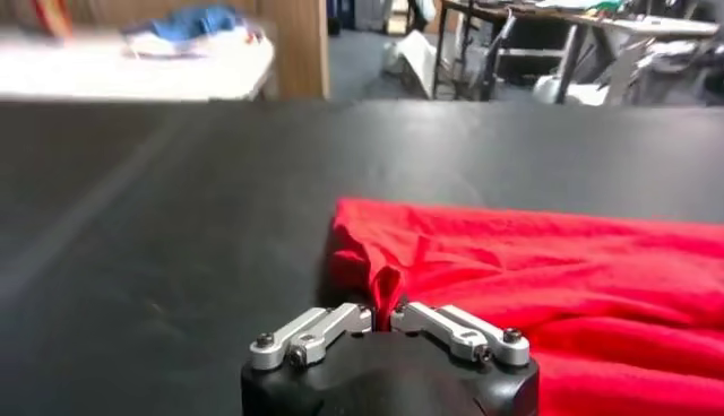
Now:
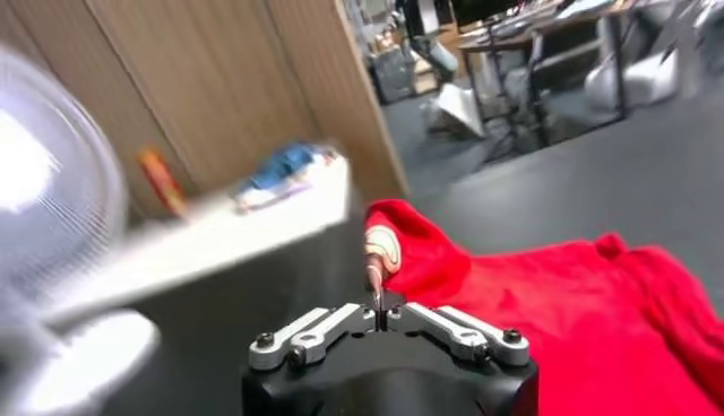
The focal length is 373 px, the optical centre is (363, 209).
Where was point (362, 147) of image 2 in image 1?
[297, 44]
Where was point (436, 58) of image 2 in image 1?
[417, 1]
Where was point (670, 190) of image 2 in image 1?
[540, 168]
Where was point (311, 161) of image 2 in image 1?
[231, 30]
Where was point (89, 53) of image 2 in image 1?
out of view
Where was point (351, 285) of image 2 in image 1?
[204, 156]
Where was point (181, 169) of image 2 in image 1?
out of view
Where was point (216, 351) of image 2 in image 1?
[12, 174]
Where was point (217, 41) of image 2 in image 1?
out of view
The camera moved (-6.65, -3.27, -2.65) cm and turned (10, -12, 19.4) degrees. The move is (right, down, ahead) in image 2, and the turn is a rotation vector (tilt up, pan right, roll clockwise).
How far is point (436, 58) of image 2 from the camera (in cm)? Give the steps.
In image 1: (417, 1)
Lens distortion: small
With the camera's turn undone = (417, 1) rotated by (-10, 12, -19.4) degrees = (431, 55)
Shift in x = 431 - 436 = -5 px, too small to triangulate
Depth by eye ≈ 349.0 cm
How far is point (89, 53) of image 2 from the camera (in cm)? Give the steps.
In image 1: out of view, so can't triangulate
Depth by eye ≈ 112.1 cm
